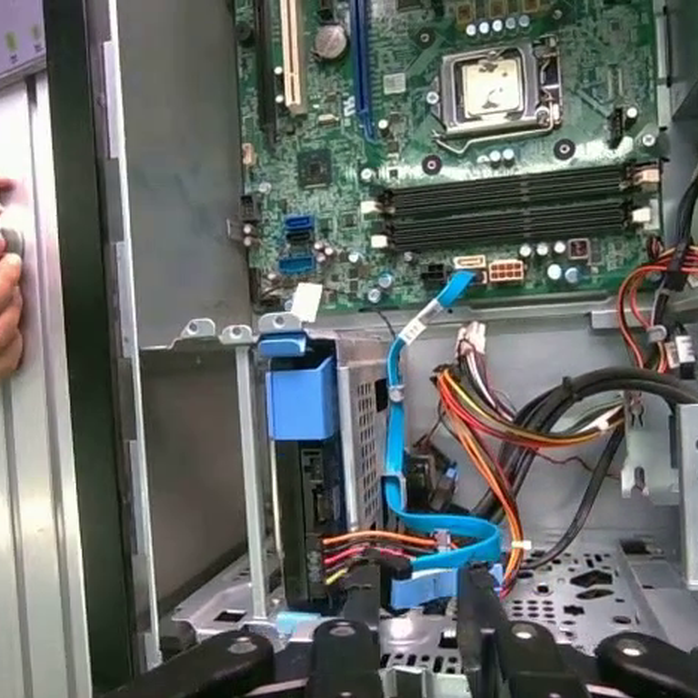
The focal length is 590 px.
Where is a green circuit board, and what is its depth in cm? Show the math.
Location: (561, 70)
Endpoints: (243, 155), (659, 155)
Size in the image = 659 - 243 = 416 px
Actual size ≈ 24.7 cm
Depth = focal length × actual size / size in the image = 590 × 24.7 / 416 = 35.0 cm
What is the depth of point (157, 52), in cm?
29.5
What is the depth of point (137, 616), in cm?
23.0
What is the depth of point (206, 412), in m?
0.326
